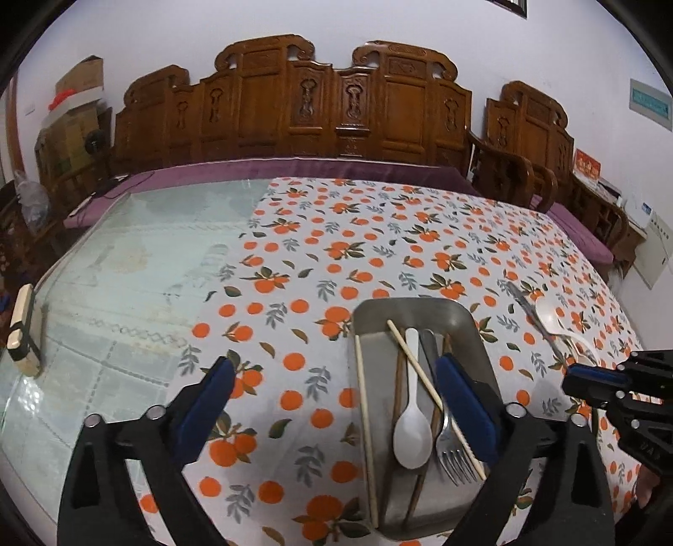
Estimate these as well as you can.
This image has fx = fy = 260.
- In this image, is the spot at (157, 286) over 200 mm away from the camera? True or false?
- true
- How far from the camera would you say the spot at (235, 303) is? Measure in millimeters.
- 303 mm
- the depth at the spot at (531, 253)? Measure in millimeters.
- 426 mm
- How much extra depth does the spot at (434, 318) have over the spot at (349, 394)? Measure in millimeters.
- 37 mm
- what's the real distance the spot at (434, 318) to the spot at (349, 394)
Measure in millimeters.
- 120 mm
